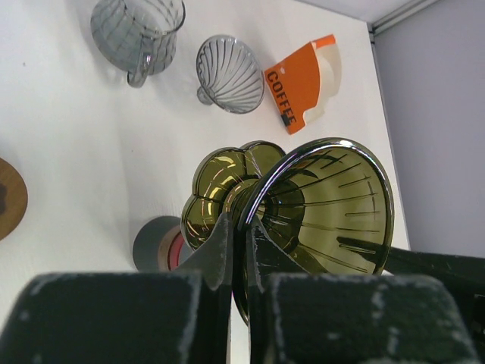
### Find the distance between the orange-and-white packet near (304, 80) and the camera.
Roughly 19 in from the viewpoint.

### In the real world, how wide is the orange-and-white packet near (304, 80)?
I'd estimate 5 in.

